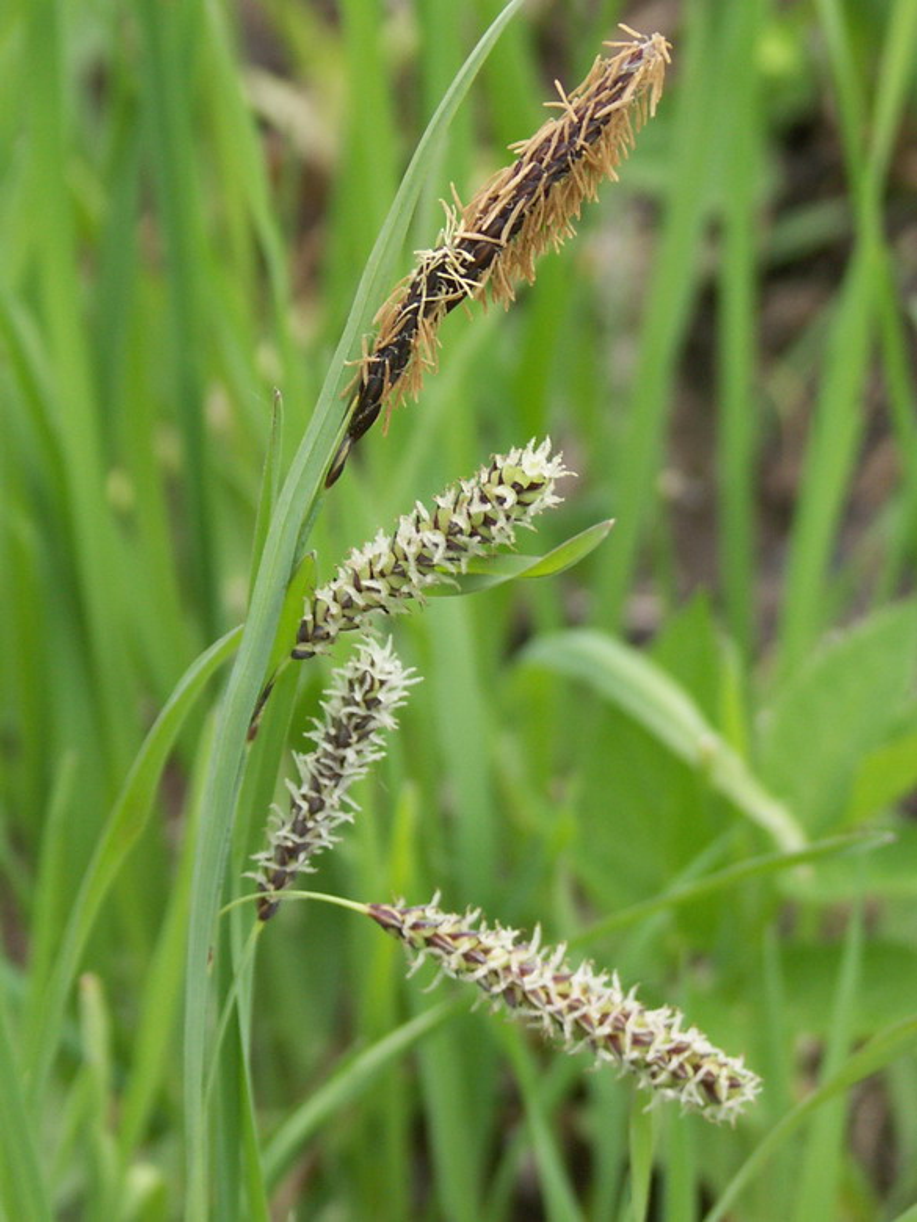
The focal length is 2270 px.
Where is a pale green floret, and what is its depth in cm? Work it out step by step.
Location: (579, 1008)
Edges: (372, 904), (751, 1102)
Span in the image = sqrt((751 - 372)^2 + (1102 - 904)^2) = 428 px
Physical span ≈ 2.5 cm
Depth = focal length * physical span / span in the image = 2270 * 2.5 / 428 = 13.3 cm
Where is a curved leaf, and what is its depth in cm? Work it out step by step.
Location: (524, 564)
Edges: (428, 594), (613, 524)
Span in the image = sqrt((613 - 428)^2 + (594 - 524)^2) = 198 px
Physical span ≈ 1.2 cm
Depth = focal length * physical span / span in the image = 2270 * 1.2 / 198 = 13.8 cm
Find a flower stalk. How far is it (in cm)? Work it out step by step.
Location: (508, 224)
Edges: (326, 484), (662, 36)
Span in the image = sqrt((662 - 326)^2 + (484 - 36)^2) = 560 px
Physical span ≈ 3.2 cm
Depth = focal length * physical span / span in the image = 2270 * 3.2 / 560 = 13.0 cm
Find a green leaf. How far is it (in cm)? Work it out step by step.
Location: (115, 854)
Edges: (33, 1089), (234, 629)
Span in the image = sqrt((234 - 33)^2 + (1089 - 629)^2) = 502 px
Physical span ≈ 3.4 cm
Depth = focal length * physical span / span in the image = 2270 * 3.4 / 502 = 15.4 cm
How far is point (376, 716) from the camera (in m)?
0.13
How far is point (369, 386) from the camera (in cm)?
13.1
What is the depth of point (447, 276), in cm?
12.8
